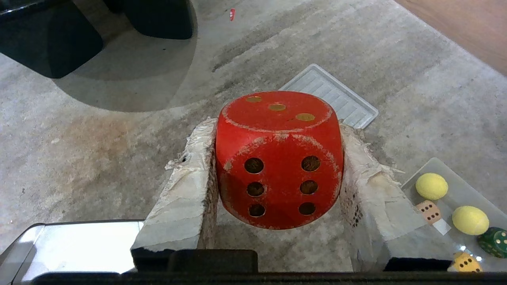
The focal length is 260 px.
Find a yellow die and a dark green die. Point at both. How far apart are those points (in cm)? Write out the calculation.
Yellow die: pixel (465, 263), depth ≈ 52.9 cm
Dark green die: pixel (493, 241), depth ≈ 54.5 cm
Difference in the image plane ≈ 8.3 cm
Depth difference = 54.5 − 52.9 = 1.6 cm
Distance = √(difference in the image plane² + depth difference²) = √(8.3² + 1.6²) = 8.5 cm
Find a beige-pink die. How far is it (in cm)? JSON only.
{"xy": [428, 210], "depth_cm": 57.3}
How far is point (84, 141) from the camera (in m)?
0.806
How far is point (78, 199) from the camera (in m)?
0.728
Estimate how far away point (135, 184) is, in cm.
72.9
